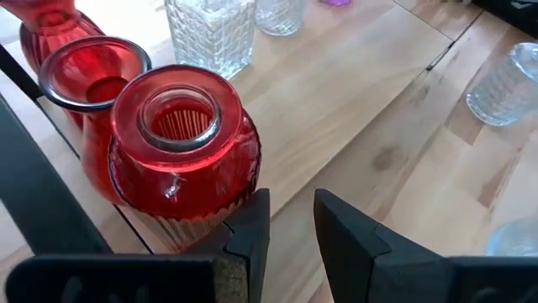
Query: Do you know how far the fingertips are from the rounder fluted red vase at (55, 24)? I need it in mm. No need to be exact. Number only.
Result: 148
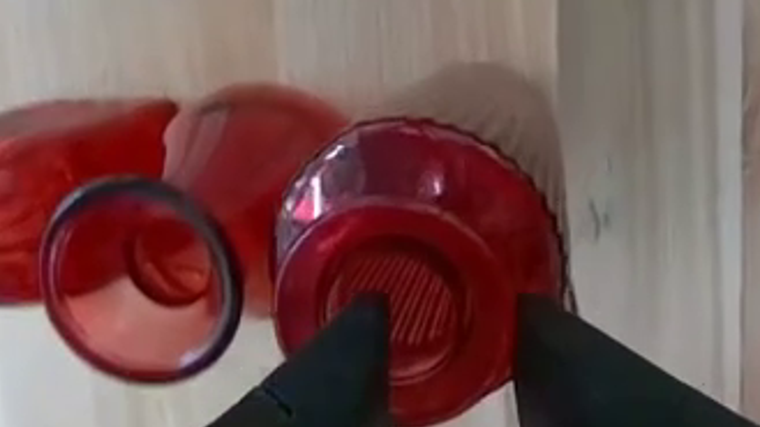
Query: Do you know how far the fingertips are from the ribbed red vase at (421, 211)? I need it in mm. No need to be exact. Number only.
Result: 18
